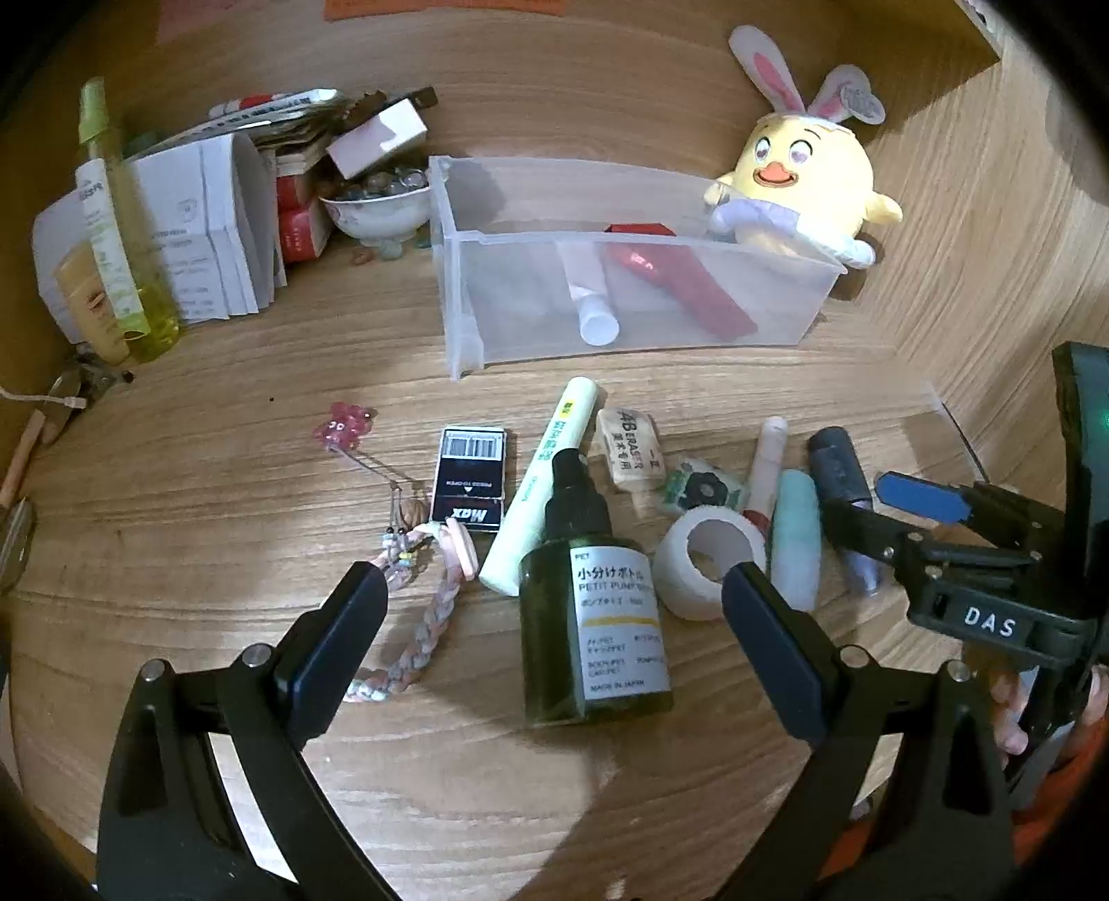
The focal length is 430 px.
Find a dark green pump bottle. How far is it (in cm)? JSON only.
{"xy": [595, 658], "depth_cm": 9.5}
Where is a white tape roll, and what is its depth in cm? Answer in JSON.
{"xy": [718, 533], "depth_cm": 15.0}
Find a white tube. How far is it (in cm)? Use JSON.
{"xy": [521, 530], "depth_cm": 14.5}
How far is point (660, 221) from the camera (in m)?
0.331
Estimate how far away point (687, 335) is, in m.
0.240
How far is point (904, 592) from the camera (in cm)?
15.3
